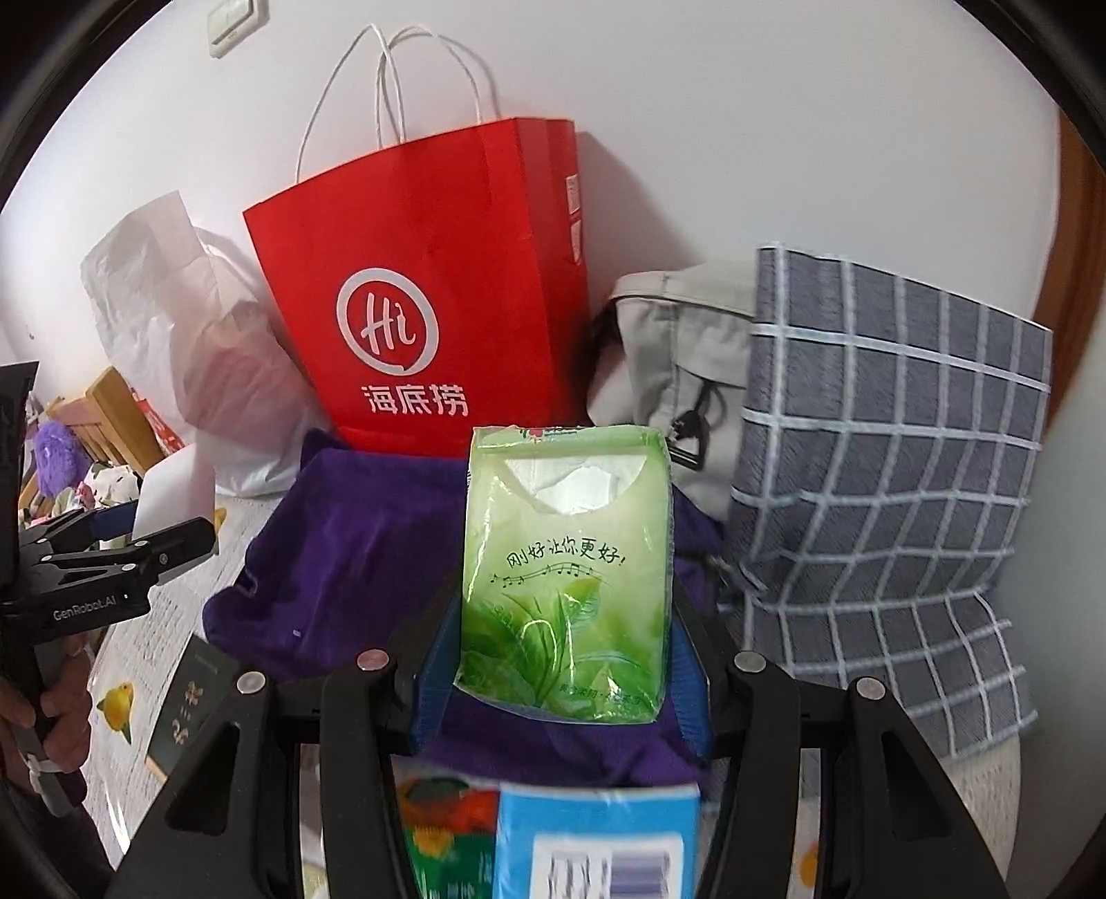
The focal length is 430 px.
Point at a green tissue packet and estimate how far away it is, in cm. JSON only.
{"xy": [566, 585], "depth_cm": 10.0}
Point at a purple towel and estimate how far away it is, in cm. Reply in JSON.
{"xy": [366, 535], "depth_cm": 32.6}
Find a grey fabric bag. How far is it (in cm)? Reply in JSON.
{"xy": [677, 373], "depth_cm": 26.0}
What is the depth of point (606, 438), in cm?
10.9
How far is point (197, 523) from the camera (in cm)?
15.4
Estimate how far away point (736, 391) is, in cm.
23.9
